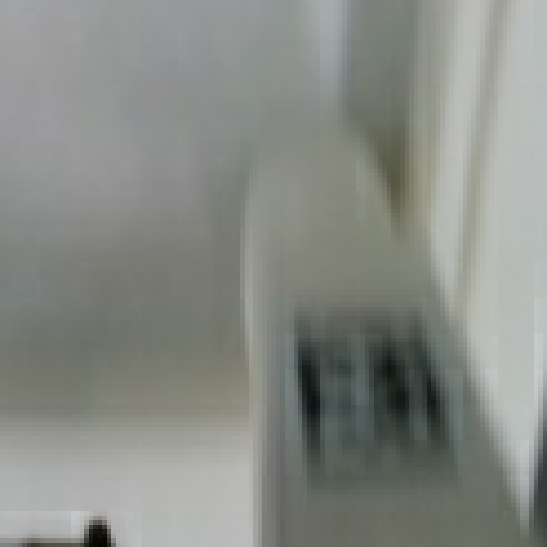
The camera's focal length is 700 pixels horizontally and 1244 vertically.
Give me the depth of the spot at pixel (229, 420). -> 0.151 m
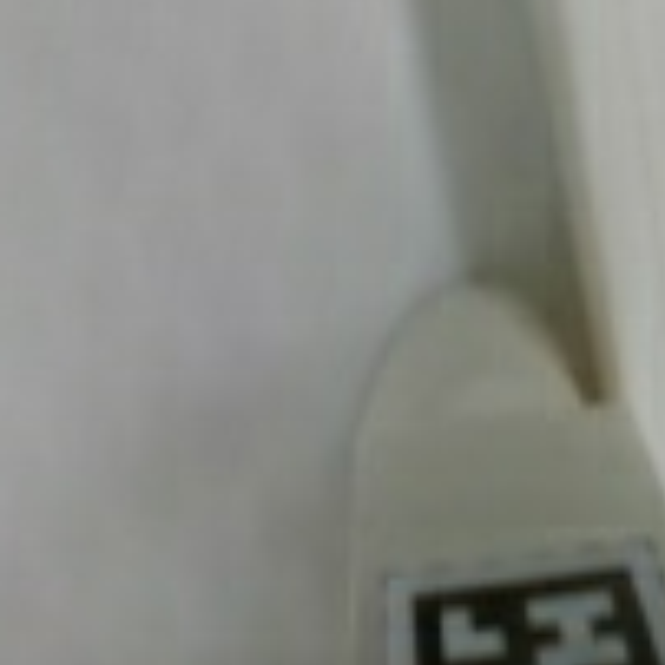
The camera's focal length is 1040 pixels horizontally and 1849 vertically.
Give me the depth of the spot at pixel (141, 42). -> 0.139 m
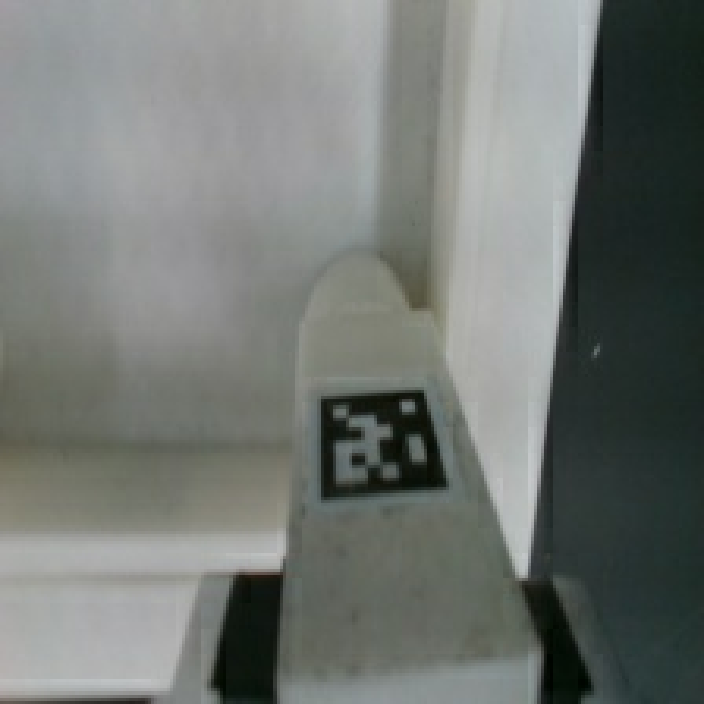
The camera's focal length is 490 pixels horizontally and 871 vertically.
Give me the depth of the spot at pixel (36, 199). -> 0.133 m
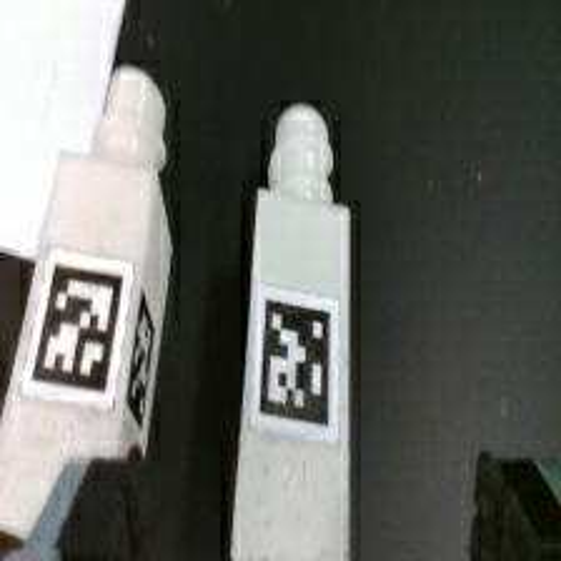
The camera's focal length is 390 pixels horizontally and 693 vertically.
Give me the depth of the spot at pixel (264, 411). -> 0.109 m
